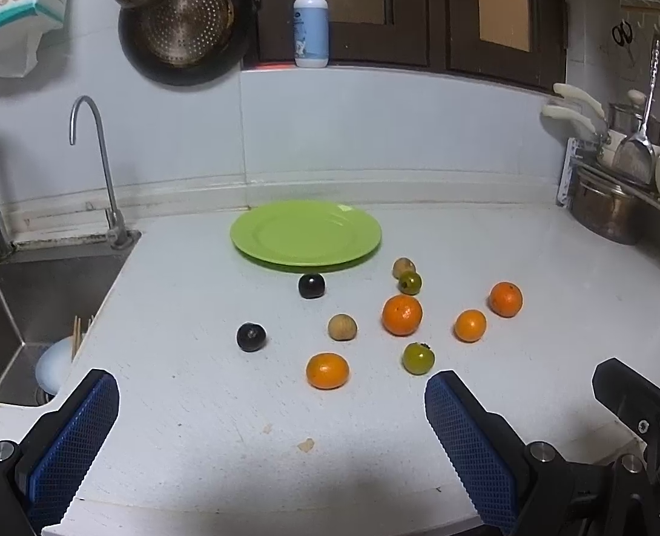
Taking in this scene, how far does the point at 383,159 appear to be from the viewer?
0.67 m

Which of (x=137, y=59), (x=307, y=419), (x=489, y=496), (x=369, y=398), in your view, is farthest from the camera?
(x=137, y=59)

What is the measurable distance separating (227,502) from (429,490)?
139 mm

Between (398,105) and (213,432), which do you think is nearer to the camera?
(213,432)

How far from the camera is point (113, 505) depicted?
186 mm

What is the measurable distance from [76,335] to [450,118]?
78.6cm

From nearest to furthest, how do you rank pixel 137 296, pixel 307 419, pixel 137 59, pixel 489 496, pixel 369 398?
pixel 489 496, pixel 307 419, pixel 369 398, pixel 137 296, pixel 137 59

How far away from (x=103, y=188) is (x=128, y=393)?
476 millimetres

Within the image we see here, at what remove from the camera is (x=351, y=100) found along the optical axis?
606 mm

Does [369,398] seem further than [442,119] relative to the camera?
No

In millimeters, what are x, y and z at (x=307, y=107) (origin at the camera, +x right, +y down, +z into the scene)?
(-32, -275, 597)

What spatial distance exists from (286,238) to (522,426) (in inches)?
15.67

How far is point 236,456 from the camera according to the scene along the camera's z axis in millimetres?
242

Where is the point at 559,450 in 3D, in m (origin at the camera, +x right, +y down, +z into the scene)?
(0.200, 0.149, 0.243)

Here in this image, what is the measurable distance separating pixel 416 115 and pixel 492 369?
487mm

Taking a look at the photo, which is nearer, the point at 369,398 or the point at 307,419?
the point at 307,419

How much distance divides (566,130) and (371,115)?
495mm

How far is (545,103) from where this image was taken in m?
0.66

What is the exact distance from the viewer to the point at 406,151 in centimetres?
67.1

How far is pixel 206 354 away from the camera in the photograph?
0.33 m

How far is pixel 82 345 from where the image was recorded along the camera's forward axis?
0.32m

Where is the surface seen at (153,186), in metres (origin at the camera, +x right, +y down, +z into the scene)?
(-0.317, -0.150, 0.610)

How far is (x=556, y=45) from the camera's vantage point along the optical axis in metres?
0.66
